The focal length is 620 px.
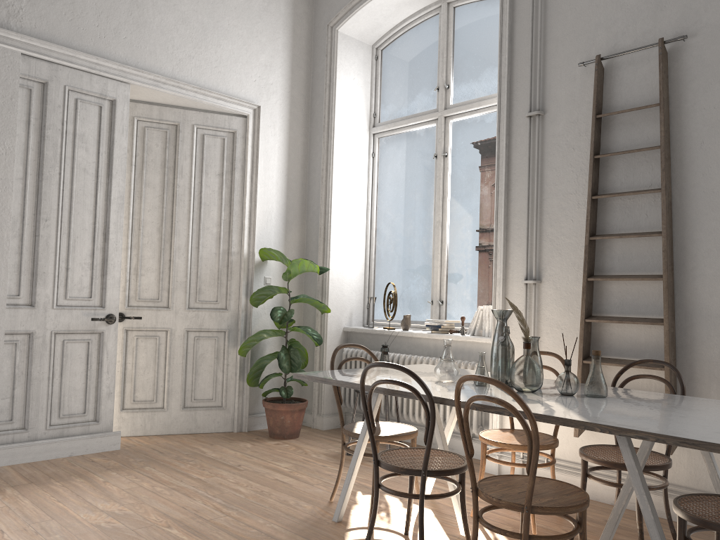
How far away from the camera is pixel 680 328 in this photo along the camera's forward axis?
3.58 metres

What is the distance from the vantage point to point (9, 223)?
4239 millimetres

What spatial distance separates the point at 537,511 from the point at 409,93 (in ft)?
14.5

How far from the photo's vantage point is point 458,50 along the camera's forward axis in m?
5.48

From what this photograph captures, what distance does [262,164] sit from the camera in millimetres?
5706

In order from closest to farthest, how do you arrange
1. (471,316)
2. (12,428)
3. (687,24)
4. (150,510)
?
(150,510) < (687,24) < (12,428) < (471,316)

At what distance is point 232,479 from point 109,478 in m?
0.77

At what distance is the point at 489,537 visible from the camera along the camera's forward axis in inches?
125

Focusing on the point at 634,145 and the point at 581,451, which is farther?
the point at 634,145

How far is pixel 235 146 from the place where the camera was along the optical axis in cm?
556

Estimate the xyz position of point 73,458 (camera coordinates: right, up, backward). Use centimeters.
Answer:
(-204, -130, -444)

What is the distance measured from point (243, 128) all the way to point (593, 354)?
3.84m

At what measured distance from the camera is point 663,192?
359 cm

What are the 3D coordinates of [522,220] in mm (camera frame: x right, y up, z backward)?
(1137, 384, -4354)

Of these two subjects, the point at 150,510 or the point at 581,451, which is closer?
the point at 581,451

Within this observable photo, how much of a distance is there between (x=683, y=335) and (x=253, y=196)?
3621 millimetres

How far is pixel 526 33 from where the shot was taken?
174 inches

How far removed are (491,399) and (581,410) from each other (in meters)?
0.41

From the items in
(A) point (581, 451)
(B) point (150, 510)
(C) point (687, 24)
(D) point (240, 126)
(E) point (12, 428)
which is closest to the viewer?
(A) point (581, 451)

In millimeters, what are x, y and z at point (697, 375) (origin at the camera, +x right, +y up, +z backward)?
(1895, -561, -3504)

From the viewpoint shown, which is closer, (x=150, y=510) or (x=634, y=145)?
(x=150, y=510)

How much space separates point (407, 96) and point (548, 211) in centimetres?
225

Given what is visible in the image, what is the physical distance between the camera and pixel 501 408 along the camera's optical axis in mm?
2461
